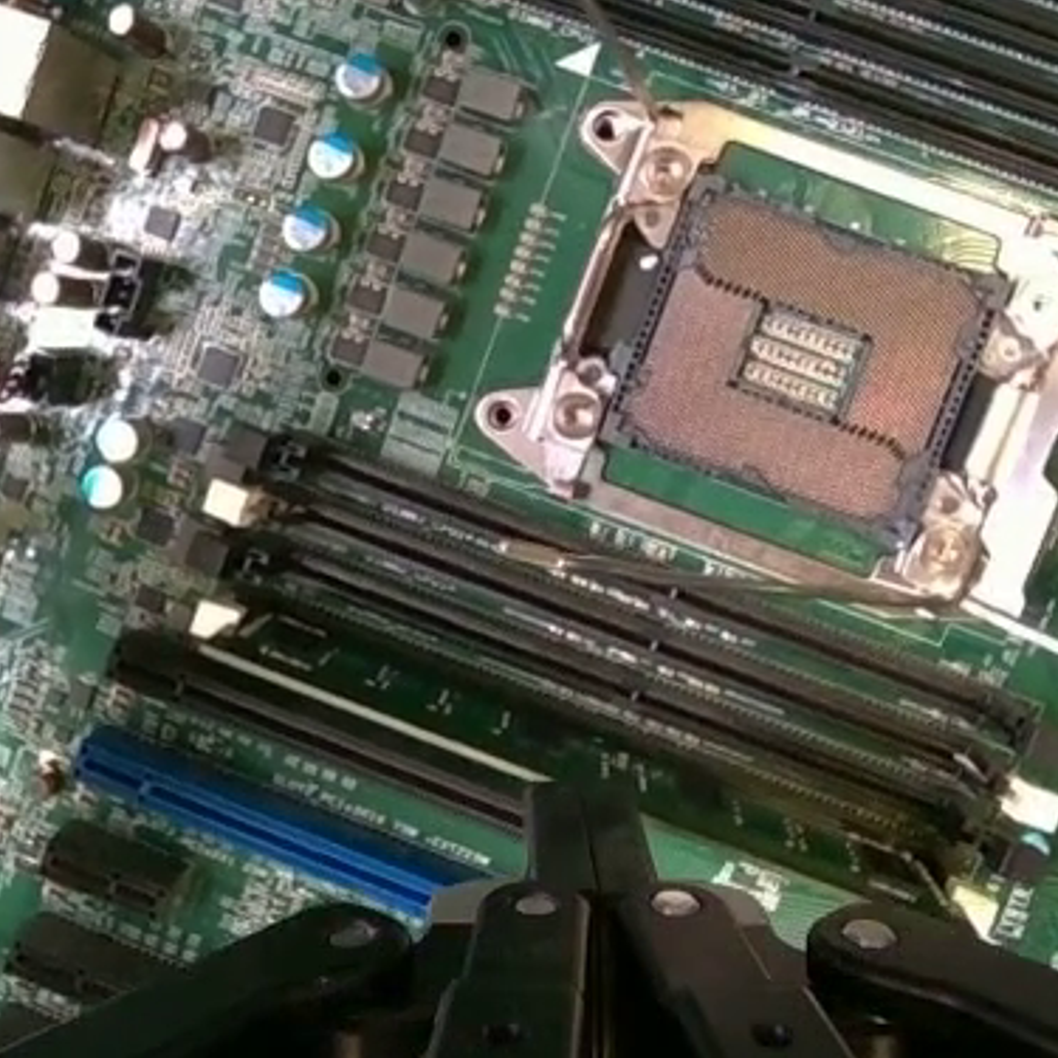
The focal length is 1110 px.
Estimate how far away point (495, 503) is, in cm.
20.8
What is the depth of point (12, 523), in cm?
21.7
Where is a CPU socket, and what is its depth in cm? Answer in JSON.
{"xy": [884, 390], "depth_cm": 20.0}
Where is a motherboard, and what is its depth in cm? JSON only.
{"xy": [853, 450], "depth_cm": 20.1}
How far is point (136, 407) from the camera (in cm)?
21.3
